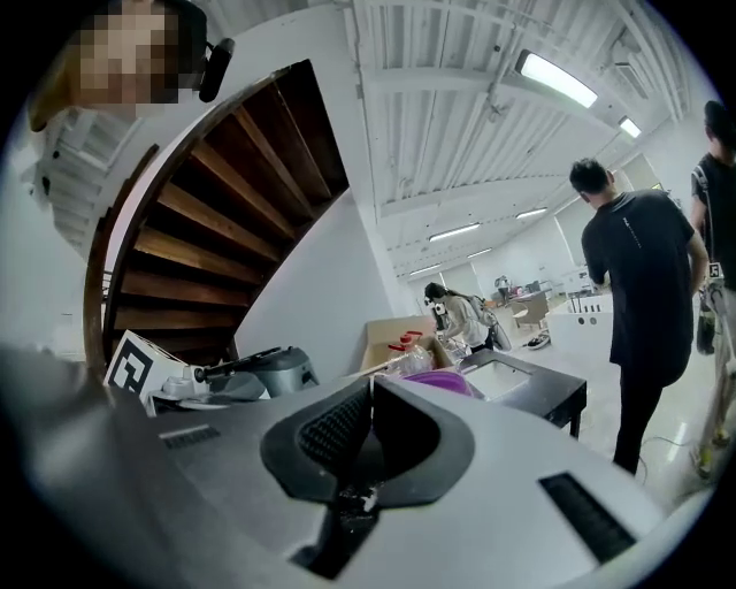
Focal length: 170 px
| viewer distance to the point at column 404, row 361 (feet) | 2.9 |
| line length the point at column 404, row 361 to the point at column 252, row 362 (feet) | 3.3 |
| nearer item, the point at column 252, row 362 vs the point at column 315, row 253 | point at column 252, row 362 |
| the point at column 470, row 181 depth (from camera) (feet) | 7.3 |
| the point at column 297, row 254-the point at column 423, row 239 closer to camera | point at column 297, row 254 |
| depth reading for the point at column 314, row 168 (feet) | 3.9 |
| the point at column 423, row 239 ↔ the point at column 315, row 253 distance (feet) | 10.3 |
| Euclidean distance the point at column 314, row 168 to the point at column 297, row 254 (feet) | 2.7 |
